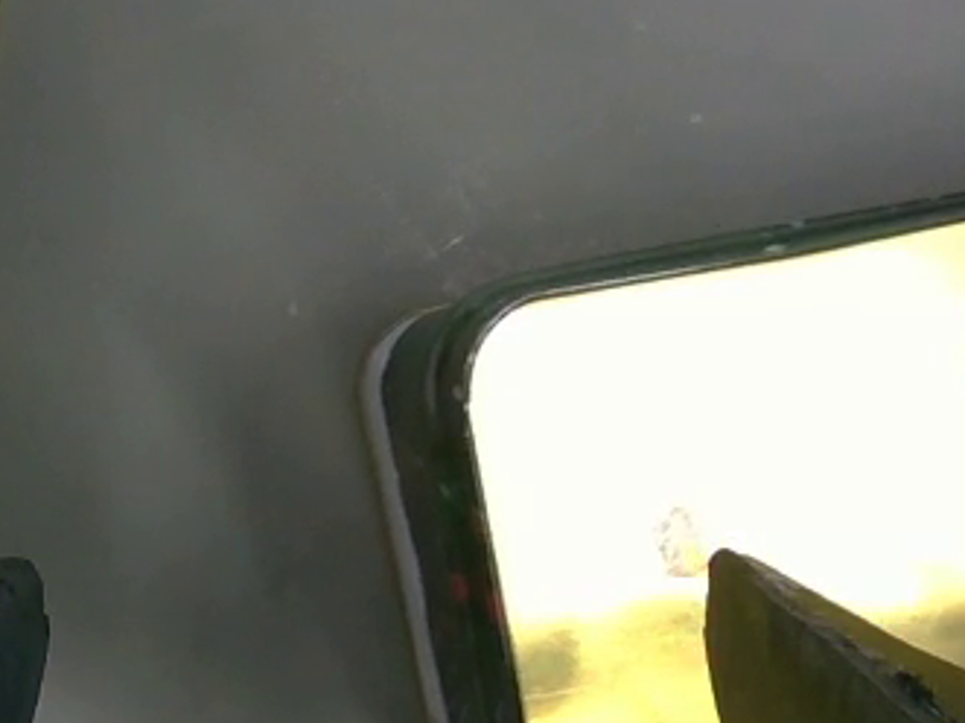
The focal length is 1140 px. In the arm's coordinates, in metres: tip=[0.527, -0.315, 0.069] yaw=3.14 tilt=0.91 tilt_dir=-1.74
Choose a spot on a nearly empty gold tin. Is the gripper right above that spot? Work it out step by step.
Nearly empty gold tin: at (814, 409)
Where the gripper would land: (316, 559)
Offset right in the image ≈ 0.091 m
Offset up in the image ≈ 0.026 m
Image right, in the arm's axes = (cos(yaw), sin(yaw)) = (cos(3.14), sin(3.14)) = (-1.000, 0.002)
Image up, in the arm's axes = (-sin(yaw), cos(yaw)) = (-0.002, -1.000)
Move = offset right × image right + offset up × image up = 0.091 × (-1.000, 0.002) + 0.026 × (-0.002, -1.000) = (-0.091, -0.026) m
Target = tip + move = (0.527, -0.315) + (-0.091, -0.026) = (0.436, -0.341) m
Length of the move = √((-0.091)² + (-0.026)²) = 0.095 m
Lined up (within 0.02 m)? 0.095 ≥ 0.02, so no
